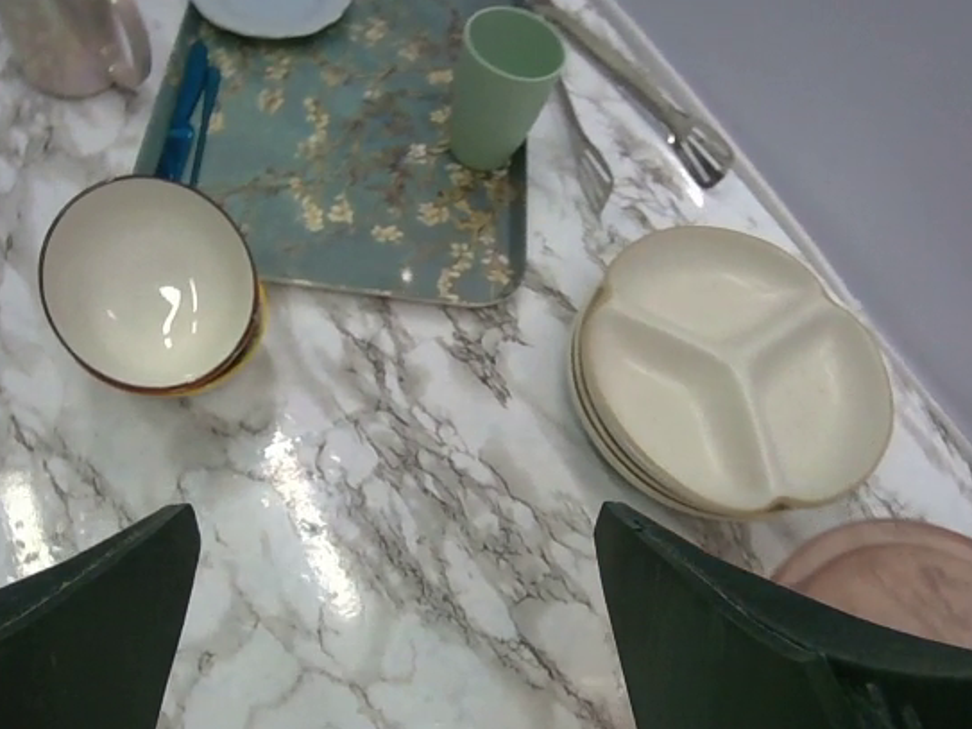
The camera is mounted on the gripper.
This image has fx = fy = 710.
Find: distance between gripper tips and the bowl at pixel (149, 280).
It's 298 mm.
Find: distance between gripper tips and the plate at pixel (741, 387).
It's 376 mm.
